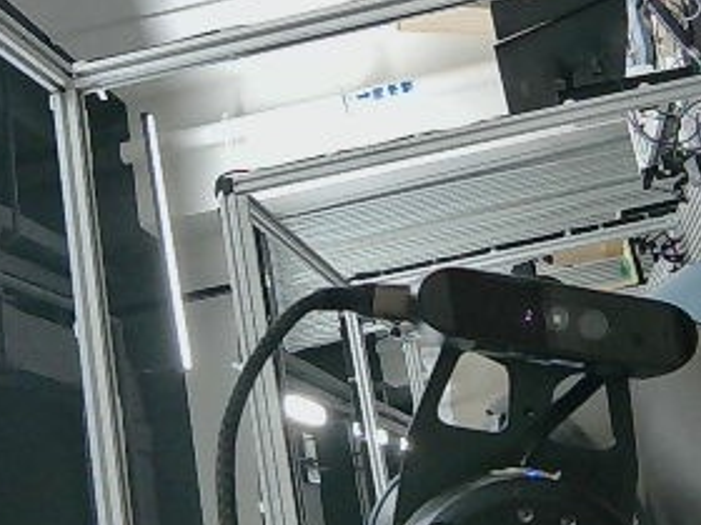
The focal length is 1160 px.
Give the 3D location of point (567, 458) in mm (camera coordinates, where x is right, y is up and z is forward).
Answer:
(69, -62, 371)

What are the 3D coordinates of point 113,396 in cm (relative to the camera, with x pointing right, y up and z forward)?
(-28.0, -15.8, 140.4)

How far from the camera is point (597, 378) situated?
37.0cm

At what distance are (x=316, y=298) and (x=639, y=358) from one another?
0.104 metres

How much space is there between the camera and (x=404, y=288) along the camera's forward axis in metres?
0.368

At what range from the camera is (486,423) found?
380 millimetres

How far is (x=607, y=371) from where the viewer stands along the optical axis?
14.39 inches

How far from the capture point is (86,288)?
143.8 centimetres

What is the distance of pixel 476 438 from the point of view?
0.370 m

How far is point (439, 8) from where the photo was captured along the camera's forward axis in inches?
55.09

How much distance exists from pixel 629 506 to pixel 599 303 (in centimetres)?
6.3

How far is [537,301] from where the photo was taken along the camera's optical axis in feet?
1.186

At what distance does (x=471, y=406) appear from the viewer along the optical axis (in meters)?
0.380

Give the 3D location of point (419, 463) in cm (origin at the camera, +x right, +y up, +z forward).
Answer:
(2.2, -6.3, 37.0)
